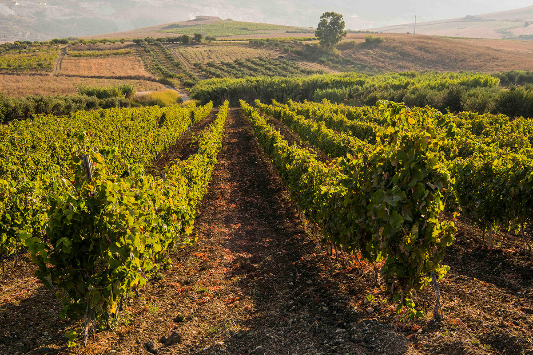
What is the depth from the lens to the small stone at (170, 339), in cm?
463.3
